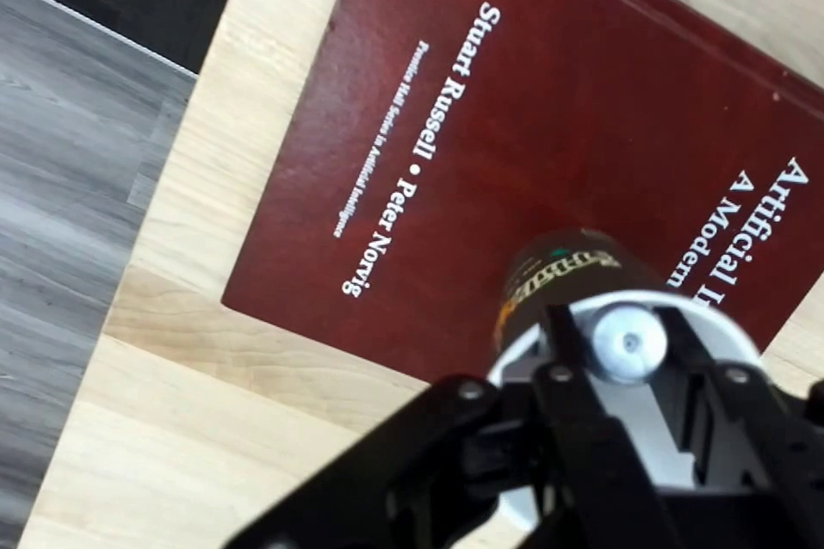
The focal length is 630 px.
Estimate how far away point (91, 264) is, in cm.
117.9
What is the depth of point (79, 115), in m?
1.075
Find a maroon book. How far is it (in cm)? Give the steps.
Pixel: (532, 105)
Edges: (303, 92), (811, 287)
Span in the image = sqrt((811 - 303)**2 + (287 - 92)**2) = 544 px
Actual span ~ 23.9 cm
Distance = focal length * actual span / span in the image = 630 * 23.9 / 544 = 27.7 cm
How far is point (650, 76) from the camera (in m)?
0.251
